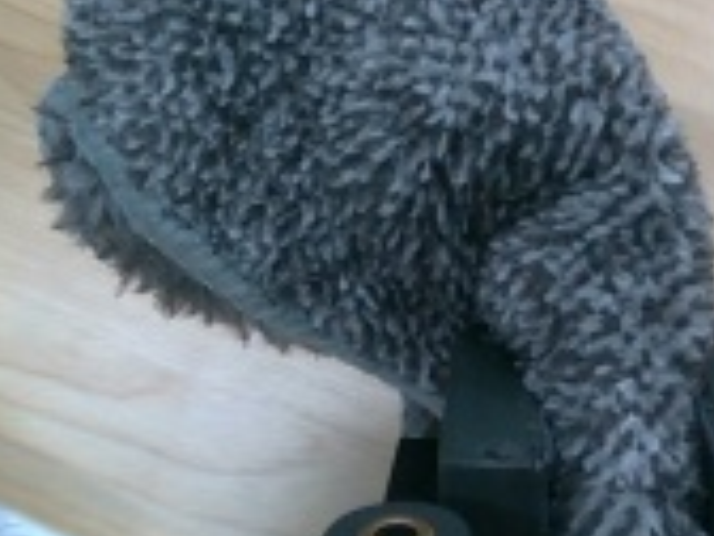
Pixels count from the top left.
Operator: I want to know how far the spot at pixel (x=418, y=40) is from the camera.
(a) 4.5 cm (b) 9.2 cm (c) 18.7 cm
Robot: b
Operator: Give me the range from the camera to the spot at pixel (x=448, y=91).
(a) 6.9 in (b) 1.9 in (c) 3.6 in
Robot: c
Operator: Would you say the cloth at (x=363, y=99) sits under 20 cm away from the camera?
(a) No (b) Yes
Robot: b
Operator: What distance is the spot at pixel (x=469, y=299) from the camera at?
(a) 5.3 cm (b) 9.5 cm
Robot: b
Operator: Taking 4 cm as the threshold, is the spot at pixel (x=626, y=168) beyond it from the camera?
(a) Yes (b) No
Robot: a
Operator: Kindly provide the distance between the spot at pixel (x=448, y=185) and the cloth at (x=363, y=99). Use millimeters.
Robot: 12 mm
